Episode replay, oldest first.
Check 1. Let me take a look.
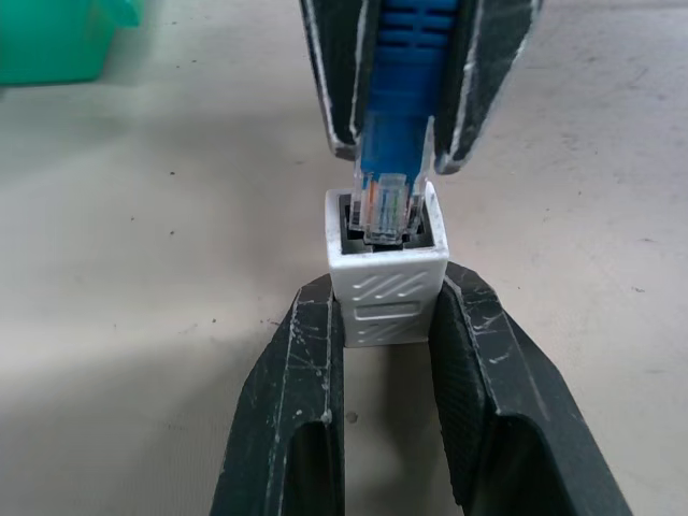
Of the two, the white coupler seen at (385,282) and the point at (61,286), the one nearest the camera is the white coupler seen at (385,282).
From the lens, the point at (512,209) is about 0.109 m away.
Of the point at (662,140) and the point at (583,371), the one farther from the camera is the point at (662,140).
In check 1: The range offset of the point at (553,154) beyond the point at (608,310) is 0.027 m.
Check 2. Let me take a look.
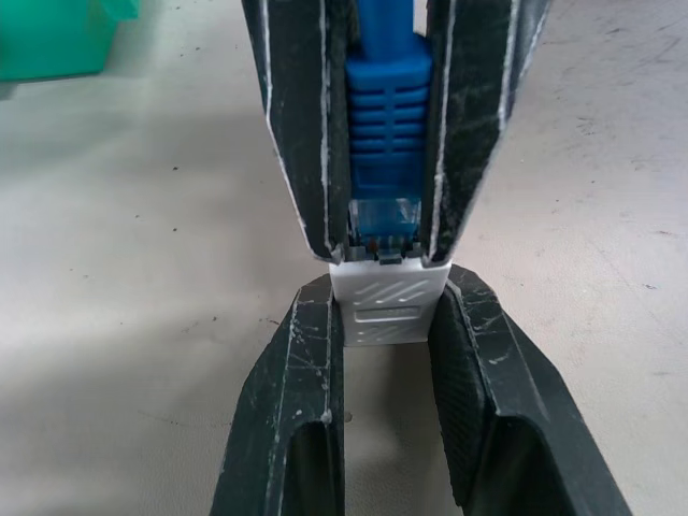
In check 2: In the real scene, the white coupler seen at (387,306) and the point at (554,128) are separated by 0.077 m, point to point.
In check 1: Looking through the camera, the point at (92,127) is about 0.125 m away.
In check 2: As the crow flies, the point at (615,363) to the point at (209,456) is 0.082 m.
